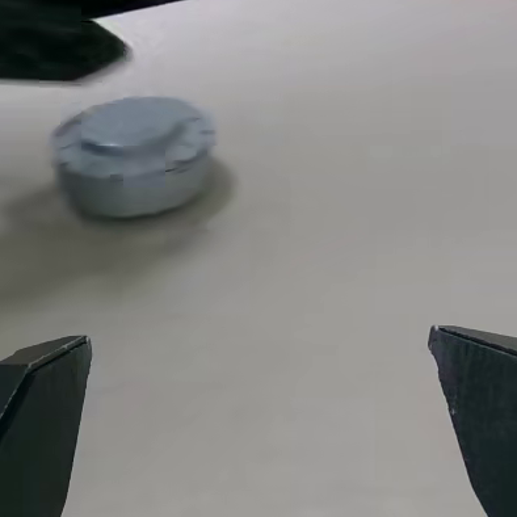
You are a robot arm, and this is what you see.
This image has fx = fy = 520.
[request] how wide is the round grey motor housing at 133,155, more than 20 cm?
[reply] No.
